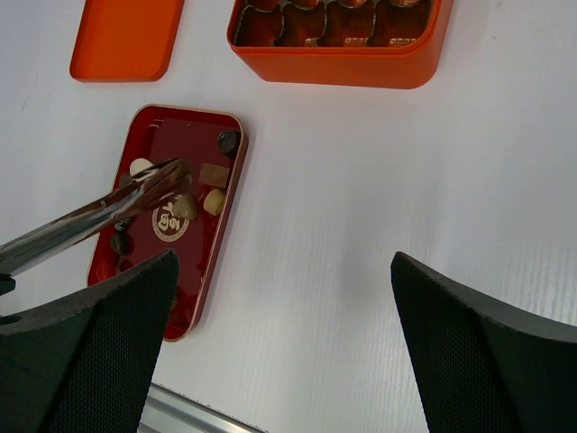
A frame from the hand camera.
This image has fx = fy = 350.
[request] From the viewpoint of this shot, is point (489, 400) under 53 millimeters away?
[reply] No
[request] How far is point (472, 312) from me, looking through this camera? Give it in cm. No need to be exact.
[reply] ~9 centimeters
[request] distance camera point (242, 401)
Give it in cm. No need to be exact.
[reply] ~33 centimeters
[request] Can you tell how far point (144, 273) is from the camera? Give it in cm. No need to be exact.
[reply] ~12 centimeters
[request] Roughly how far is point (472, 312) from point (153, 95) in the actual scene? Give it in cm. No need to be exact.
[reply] ~45 centimeters
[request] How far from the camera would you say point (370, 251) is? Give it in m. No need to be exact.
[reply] ~0.30 meters
